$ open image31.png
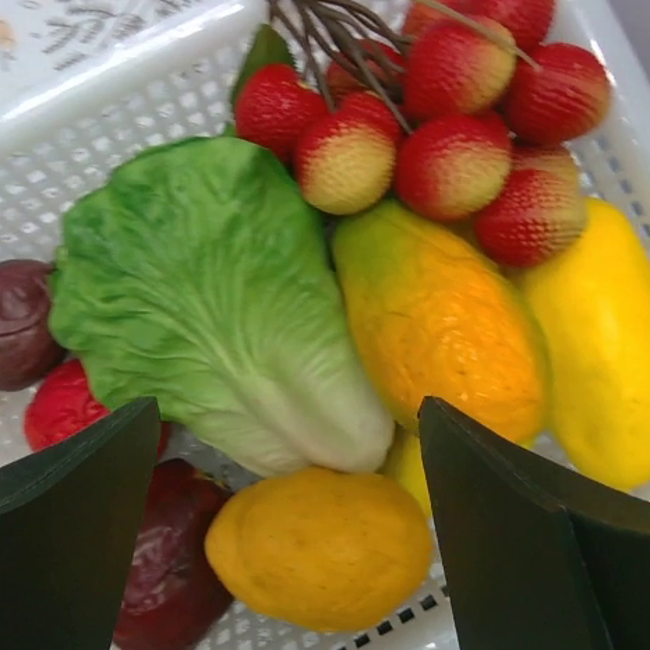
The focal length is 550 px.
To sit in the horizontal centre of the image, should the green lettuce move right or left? Right
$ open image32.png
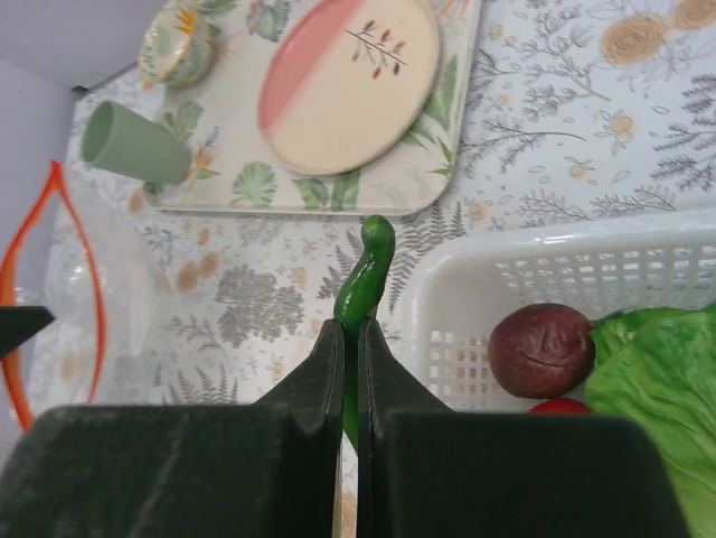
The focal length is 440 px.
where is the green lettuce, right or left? Right
